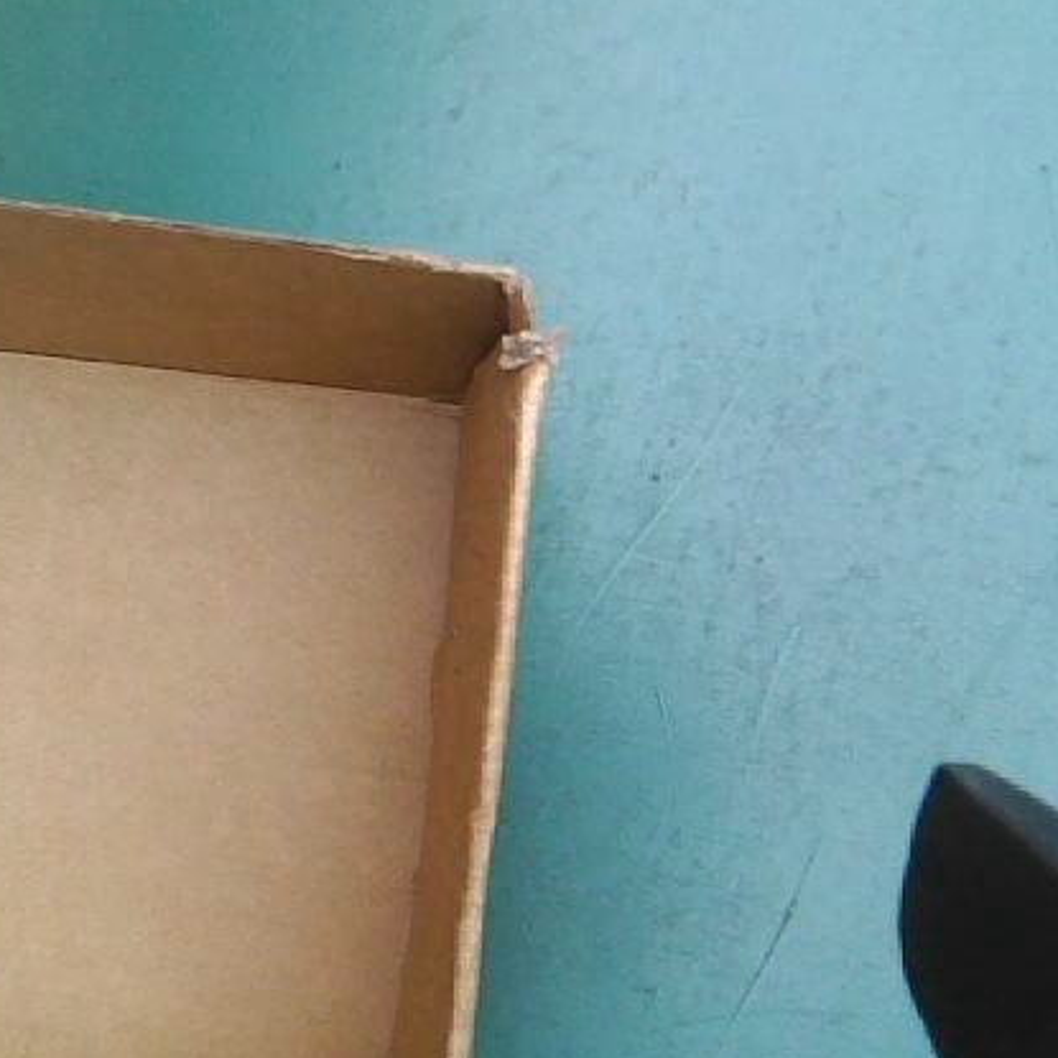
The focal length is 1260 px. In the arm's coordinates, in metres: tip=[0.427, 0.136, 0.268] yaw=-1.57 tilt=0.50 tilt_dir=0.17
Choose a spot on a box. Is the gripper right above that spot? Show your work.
Box: at (115, 518)
Where the gripper would land: (481, 750)
Offset right in the picture: about -0.091 m
Offset up in the picture: about 0.056 m
Picture right, in the arm's axes = (cos(yaw), sin(yaw)) = (cos(-1.57), sin(-1.57)) = (0.001, -1.000)
Picture up, in the arm's axes = (-sin(yaw), cos(yaw)) = (1.000, 0.001)
Move = offset right * picture right + offset up * picture up = -0.091 * (0.001, -1.000) + 0.056 * (1.000, 0.001) = (0.056, 0.091) m
Target = tip + move = (0.427, 0.136) + (0.056, 0.091) = (0.483, 0.227) m
Distance to move = sqrt(0.056^2 + 0.091^2) = 0.107 m
Lined up (within 0.02 m)? 0.107 >= 0.02, so no
